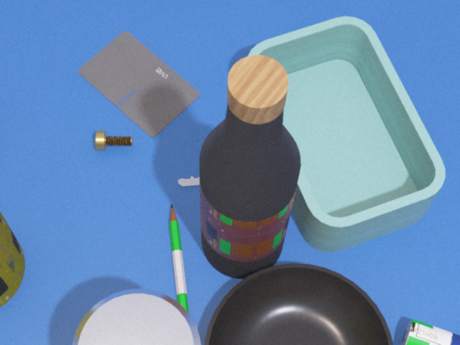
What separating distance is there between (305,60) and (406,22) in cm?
10.0

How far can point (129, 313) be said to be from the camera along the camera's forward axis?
505mm

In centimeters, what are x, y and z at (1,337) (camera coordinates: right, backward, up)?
(-15.9, -60.9, -11.5)

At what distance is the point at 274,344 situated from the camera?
607 millimetres

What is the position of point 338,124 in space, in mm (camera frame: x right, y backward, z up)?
(84, -679, 37)

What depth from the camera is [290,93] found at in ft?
2.26

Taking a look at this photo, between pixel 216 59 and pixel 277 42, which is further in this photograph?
pixel 216 59

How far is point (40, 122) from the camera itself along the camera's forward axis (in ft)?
2.22

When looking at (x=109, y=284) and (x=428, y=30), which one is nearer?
(x=109, y=284)

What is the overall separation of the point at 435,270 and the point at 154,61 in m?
0.27

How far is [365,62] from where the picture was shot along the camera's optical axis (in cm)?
67.5

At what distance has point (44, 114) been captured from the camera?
2.231ft

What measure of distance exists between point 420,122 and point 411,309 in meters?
0.13

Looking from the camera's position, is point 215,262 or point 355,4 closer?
point 215,262

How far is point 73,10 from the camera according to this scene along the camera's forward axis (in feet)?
2.36

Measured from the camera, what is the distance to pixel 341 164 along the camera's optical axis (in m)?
0.67

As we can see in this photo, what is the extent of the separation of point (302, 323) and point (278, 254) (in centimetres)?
5.1
